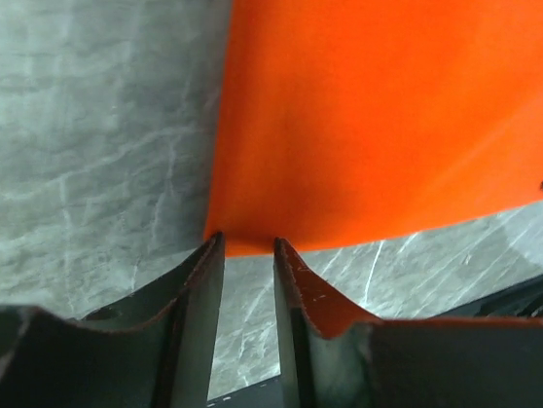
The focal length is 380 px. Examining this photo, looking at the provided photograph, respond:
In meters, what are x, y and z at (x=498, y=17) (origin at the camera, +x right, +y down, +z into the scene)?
(0.081, -0.066, 0.135)

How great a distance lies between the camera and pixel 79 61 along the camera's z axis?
0.093 meters

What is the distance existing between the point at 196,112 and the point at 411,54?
0.249ft

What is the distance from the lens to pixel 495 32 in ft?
0.456

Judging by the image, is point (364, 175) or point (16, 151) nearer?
point (16, 151)

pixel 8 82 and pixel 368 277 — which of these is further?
pixel 368 277

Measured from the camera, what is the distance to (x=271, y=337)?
0.227 meters

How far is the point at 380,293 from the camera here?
251mm

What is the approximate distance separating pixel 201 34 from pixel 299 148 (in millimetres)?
53

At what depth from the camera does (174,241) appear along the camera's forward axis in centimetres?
14.5

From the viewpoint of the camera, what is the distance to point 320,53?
0.116 metres

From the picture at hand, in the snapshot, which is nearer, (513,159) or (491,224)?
(513,159)

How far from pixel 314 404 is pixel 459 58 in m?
0.133

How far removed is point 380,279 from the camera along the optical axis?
0.785ft

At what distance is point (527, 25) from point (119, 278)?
0.599 ft

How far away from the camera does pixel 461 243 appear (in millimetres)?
255

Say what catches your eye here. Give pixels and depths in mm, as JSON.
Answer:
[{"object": "shirt", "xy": [390, 90], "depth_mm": 136}]

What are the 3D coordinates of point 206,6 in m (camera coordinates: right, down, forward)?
(-0.017, -0.052, 0.098)
